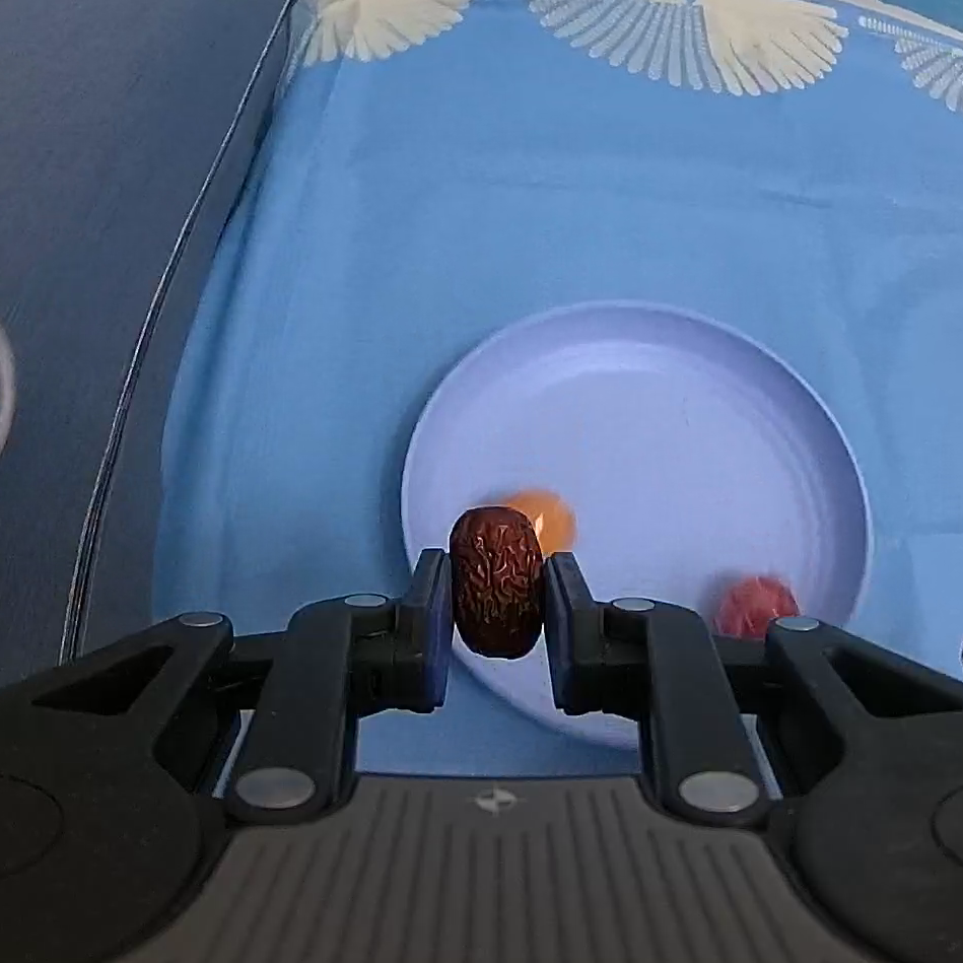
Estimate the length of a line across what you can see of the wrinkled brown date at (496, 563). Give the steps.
Actual span: about 2.8 cm
Endpoints: (496, 506), (496, 657)
Span in the image = 657 - 506 = 151 px
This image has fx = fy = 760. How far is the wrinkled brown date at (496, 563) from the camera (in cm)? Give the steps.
Distance = focal length * actual span / span in the image = 760 * 2.8 / 151 = 14.1 cm
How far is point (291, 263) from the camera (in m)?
0.375
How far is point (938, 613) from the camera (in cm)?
29.2
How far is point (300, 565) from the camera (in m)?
0.290
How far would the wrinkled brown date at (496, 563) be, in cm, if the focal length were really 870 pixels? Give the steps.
Distance = focal length * actual span / span in the image = 870 * 2.8 / 151 = 16.1 cm
